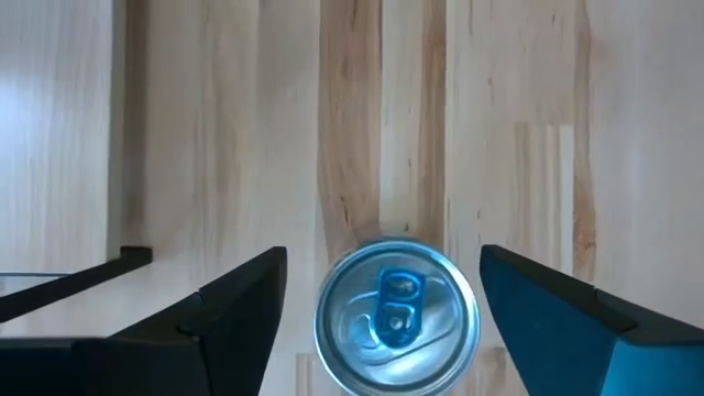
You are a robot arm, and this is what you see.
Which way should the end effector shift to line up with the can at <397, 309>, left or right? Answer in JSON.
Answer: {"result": "right"}
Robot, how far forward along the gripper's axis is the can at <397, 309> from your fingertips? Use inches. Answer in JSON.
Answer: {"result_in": 2.0}
